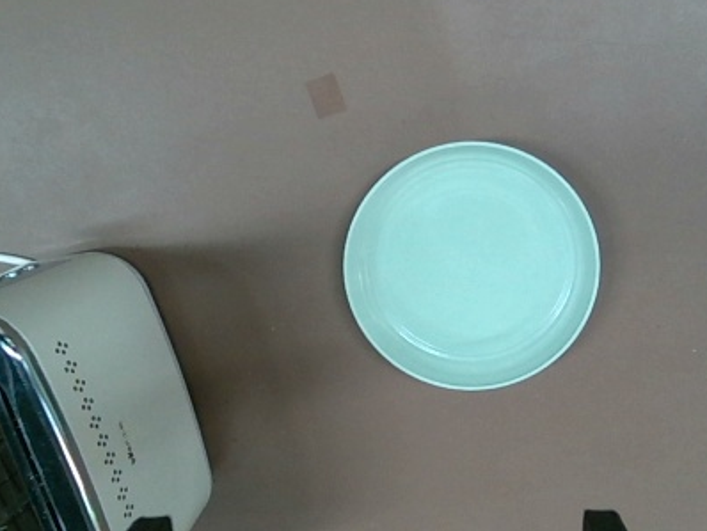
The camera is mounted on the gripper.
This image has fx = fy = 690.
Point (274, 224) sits 0.568 meters from the camera.
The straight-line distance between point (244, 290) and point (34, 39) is 0.252 meters.
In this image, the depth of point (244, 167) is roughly 0.561 meters.
